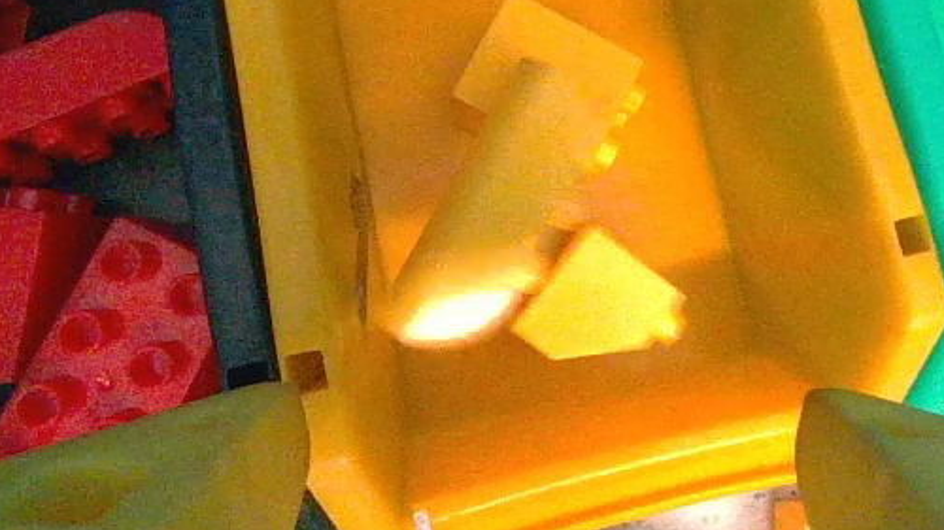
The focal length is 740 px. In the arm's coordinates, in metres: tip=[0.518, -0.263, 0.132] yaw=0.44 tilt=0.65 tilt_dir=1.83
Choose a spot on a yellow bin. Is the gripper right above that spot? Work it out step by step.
Yellow bin: pixel (261, 102)
Spot straight below the gripper: (498, 349)
Gap right in the image ≈ -0.046 m
Gap up in the image ≈ 0.049 m
Image right, in the arm's axes = (cos(yaw), sin(yaw)) = (cos(0.44), sin(0.44)) = (0.905, 0.426)
Image up, in the arm's axes = (-sin(yaw), cos(yaw)) = (-0.426, 0.905)
Move = gap right × image right + gap up × image up = -0.046 × (0.905, 0.426) + 0.049 × (-0.426, 0.905) = (-0.063, 0.025) m
New position = tip + move = (0.518, -0.263) + (-0.063, 0.025) = (0.455, -0.238) m
Distance to move = √((-0.063)² + 0.025²) = 0.068 m
Lined up (within 0.02 m)? 0.068 ≥ 0.02, so no
